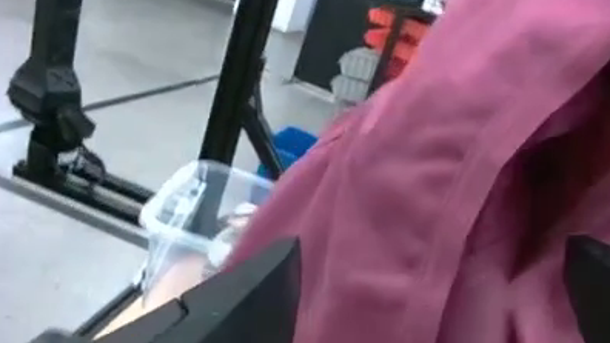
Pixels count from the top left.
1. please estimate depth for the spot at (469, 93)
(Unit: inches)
approximately 4.1 in
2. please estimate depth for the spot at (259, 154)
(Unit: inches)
approximately 27.1 in
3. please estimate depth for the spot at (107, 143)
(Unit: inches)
approximately 123.2 in
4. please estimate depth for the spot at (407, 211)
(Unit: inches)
approximately 4.3 in
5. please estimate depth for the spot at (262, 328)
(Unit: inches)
approximately 3.3 in
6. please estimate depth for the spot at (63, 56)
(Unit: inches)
approximately 28.2 in
